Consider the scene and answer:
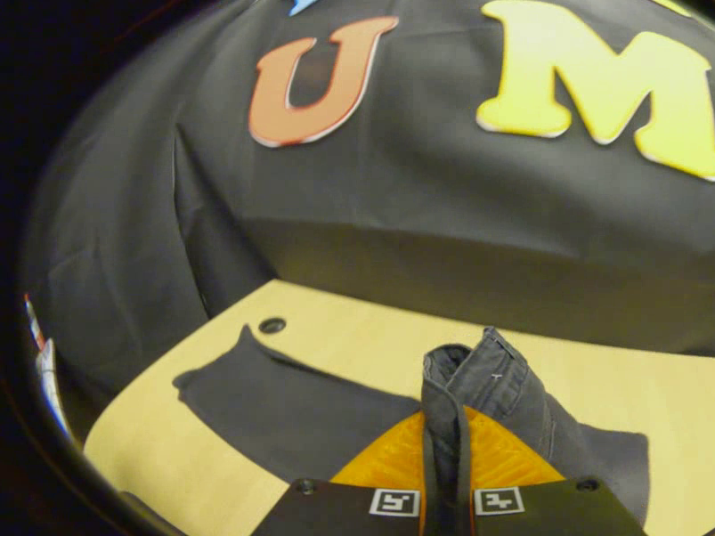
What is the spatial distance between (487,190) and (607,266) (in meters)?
0.23

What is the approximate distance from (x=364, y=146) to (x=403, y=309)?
360 millimetres

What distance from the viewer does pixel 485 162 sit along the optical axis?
13.73 inches

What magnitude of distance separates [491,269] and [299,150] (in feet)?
1.41

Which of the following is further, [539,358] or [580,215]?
[539,358]

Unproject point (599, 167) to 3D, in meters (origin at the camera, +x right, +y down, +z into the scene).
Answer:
(0.307, -0.170, 0.261)

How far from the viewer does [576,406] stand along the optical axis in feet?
0.84

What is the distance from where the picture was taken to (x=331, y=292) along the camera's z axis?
2.119 ft

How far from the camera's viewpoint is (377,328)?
1.652 feet

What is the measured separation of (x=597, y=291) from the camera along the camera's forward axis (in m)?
0.33

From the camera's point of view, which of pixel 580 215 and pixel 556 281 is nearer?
pixel 580 215

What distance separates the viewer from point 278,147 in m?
0.53

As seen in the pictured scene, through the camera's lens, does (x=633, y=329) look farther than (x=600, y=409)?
Yes

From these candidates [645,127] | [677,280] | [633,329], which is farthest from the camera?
[633,329]

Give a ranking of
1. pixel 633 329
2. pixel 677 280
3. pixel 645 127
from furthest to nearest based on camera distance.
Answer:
1. pixel 633 329
2. pixel 677 280
3. pixel 645 127

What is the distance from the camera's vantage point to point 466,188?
37.9cm

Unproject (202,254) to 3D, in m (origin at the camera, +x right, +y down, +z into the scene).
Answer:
(-0.461, -0.055, 0.750)

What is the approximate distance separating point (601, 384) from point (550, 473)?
1.288 feet

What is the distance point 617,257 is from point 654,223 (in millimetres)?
88

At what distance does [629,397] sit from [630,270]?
0.23 metres

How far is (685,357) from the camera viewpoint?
0.25m

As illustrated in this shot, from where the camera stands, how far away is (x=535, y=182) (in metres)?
0.32

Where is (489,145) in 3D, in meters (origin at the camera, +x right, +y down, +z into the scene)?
(0.168, -0.201, 0.337)
